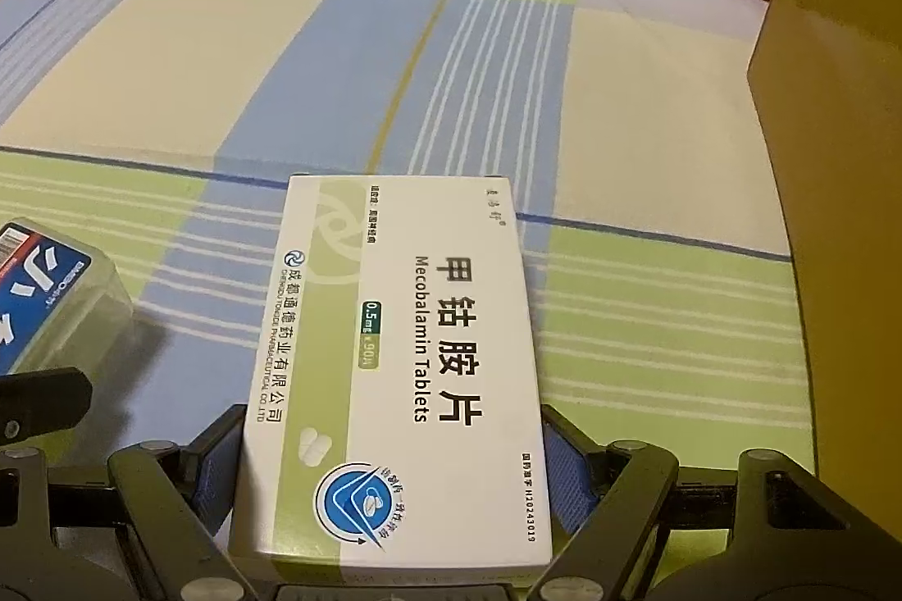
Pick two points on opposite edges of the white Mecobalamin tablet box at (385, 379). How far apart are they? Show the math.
True size ≈ 6.3 cm
Edge pixels: (253, 379), (535, 379)
Apparent size = 535 − 253 = 282 px
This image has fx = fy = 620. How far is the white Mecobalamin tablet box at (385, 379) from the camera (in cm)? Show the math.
Distance = focal length × true size ÷ apparent size = 620 × 6.3 ÷ 282 = 13.9 cm
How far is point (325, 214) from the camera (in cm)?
16.8
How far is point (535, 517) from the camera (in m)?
0.11
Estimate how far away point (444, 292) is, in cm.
15.0
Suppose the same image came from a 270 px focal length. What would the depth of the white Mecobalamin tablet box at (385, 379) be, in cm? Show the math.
Distance = focal length × true size ÷ apparent size = 270 × 6.3 ÷ 282 = 6.0 cm
